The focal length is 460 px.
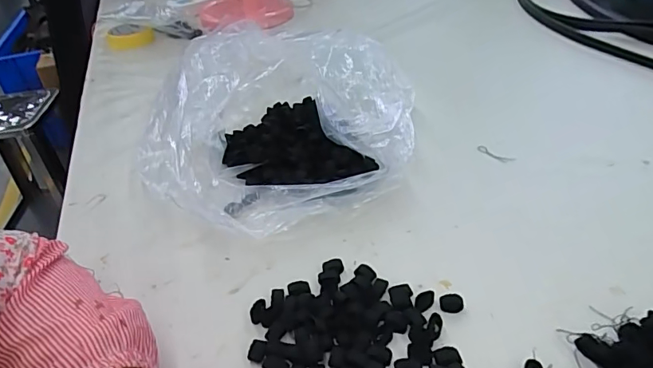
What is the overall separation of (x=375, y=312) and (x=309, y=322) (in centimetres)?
4.8

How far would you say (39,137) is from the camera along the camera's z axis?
4.557 feet

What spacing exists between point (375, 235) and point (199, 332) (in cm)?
16.9

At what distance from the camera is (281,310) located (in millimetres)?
343

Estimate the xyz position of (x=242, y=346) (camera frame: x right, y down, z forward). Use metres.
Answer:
(-0.060, 0.115, 0.324)

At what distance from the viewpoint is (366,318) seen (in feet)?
1.085

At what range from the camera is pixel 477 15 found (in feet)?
2.832

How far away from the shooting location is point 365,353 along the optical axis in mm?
311

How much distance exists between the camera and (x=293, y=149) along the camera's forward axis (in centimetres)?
48.4

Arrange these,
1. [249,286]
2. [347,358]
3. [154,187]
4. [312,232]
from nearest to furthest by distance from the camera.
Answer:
[347,358] < [249,286] < [312,232] < [154,187]

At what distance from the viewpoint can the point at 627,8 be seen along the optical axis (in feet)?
2.449

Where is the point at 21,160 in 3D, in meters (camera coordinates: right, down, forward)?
(-1.194, -0.090, 1.712)

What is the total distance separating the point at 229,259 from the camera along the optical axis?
39.7cm

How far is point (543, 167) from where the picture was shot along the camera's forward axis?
0.491m

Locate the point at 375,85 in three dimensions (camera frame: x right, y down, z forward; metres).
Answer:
(0.052, -0.108, 0.512)

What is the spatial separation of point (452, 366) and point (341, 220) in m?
0.155

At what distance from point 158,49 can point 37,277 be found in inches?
24.03

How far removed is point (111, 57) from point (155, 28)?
10.0 centimetres

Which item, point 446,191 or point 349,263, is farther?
point 446,191

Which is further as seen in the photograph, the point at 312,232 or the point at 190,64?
the point at 190,64

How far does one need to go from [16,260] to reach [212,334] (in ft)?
0.458

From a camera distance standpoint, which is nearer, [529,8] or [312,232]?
[312,232]

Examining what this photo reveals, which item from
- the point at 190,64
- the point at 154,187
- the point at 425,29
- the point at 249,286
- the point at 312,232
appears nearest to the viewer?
the point at 249,286
